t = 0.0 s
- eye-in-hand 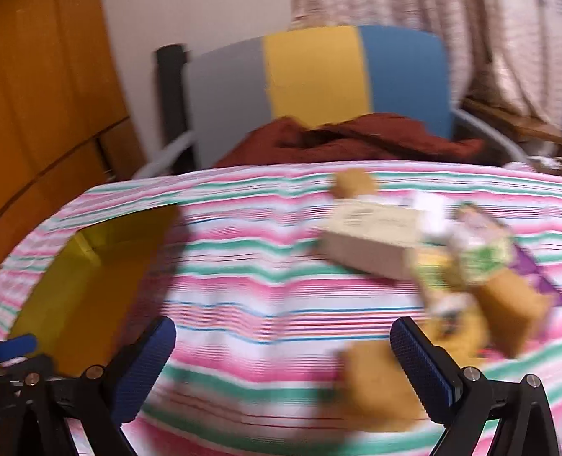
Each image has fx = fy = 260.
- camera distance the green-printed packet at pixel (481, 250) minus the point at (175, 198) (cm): -30.1
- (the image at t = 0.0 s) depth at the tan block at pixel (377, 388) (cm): 13.3
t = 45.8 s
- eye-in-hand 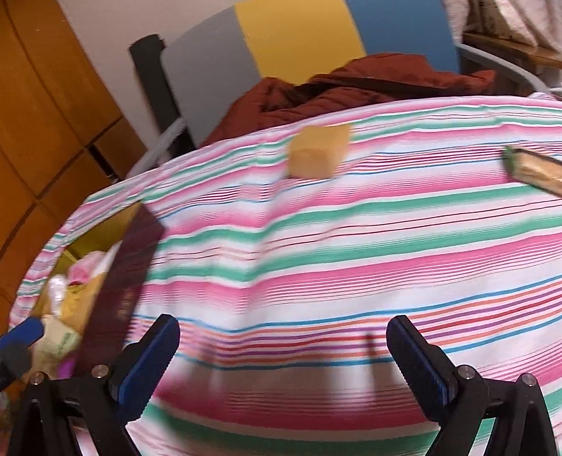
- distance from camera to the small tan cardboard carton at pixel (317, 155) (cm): 24.5
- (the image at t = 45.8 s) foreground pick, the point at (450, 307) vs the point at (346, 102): point at (450, 307)
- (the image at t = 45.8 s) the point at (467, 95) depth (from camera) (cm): 35.9
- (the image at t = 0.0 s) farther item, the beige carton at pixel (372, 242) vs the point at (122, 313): point at (122, 313)
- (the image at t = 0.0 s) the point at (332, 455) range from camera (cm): 12.4
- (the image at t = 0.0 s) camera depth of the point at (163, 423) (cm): 15.4
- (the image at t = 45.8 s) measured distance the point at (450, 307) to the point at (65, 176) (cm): 129.3
